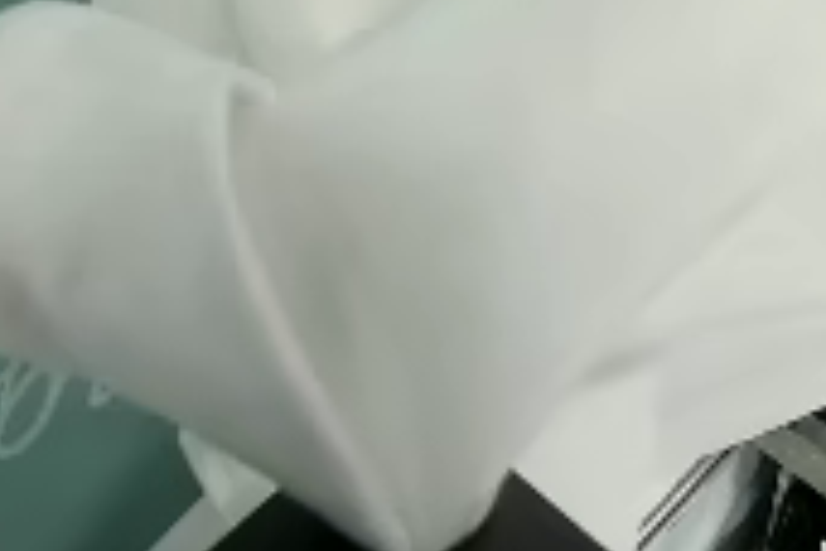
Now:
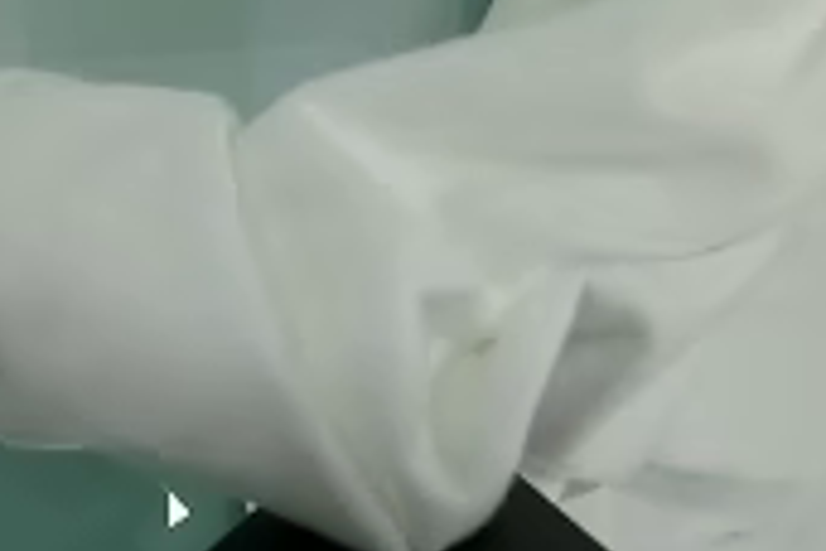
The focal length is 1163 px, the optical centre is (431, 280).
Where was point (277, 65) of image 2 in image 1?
out of view
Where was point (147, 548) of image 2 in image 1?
out of view
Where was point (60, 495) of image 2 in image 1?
out of view
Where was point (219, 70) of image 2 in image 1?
out of view
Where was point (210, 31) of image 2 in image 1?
out of view
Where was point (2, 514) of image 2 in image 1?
out of view
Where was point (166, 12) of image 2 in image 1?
out of view
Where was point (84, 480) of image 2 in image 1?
out of view
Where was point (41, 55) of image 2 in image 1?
out of view
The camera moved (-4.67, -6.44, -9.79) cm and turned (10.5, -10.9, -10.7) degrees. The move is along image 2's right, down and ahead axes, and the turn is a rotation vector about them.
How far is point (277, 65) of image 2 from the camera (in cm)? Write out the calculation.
Match in image 1: out of view, so can't triangulate
Estimated depth ≈ 21.3 cm
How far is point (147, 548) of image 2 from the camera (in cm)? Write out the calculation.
Match in image 1: out of view, so can't triangulate
Estimated depth ≈ 23.2 cm
